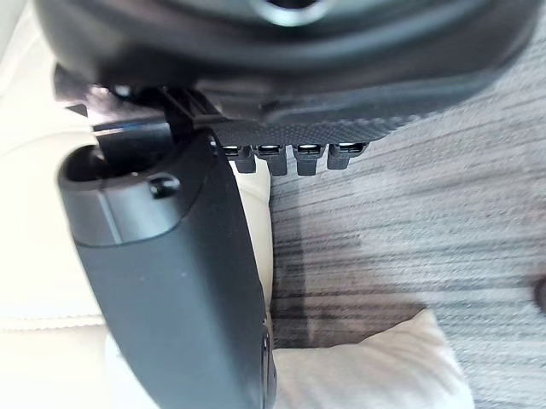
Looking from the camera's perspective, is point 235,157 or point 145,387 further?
point 235,157

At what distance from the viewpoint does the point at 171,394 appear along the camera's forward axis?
0.07m

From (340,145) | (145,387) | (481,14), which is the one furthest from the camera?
(340,145)

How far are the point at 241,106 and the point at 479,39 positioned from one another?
5.0cm

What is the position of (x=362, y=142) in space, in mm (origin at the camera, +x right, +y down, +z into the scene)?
(32, -25, 97)

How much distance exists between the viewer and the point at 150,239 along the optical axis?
0.163ft

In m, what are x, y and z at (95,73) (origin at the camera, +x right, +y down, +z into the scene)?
(-0.035, -0.026, 0.049)

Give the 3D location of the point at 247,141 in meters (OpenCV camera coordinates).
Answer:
(-0.011, -0.025, 0.095)

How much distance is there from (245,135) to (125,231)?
0.05 metres

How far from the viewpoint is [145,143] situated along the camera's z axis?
5.5cm

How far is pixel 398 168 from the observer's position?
516mm

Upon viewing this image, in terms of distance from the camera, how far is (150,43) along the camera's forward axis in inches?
1.85

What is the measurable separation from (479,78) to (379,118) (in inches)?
0.83

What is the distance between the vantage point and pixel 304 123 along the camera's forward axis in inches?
2.60

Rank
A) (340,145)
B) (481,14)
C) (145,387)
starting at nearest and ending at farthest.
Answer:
(481,14)
(145,387)
(340,145)

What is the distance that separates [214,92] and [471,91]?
0.06m

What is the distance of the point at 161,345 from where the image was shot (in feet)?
0.21

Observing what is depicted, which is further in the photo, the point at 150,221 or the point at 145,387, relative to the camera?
the point at 145,387

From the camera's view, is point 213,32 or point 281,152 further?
point 281,152

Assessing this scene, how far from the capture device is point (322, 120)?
0.07 m

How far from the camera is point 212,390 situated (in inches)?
2.90

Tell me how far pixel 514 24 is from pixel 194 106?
0.232 feet

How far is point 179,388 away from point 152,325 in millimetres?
26
